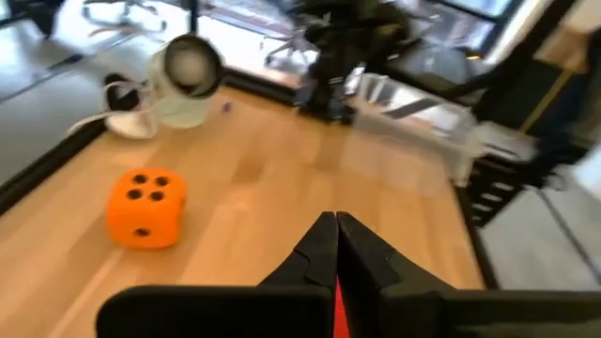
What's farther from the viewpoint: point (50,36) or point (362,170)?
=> Point (50,36) sits farther back.
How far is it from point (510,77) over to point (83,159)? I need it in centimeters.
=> They're about 81.9 cm apart.
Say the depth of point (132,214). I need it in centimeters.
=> Close to 34.8 cm.
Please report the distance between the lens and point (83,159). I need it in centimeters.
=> I'd say 44.6 cm.
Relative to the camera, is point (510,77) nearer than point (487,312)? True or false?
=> false
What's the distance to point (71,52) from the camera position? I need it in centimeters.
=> Around 214.9 cm.
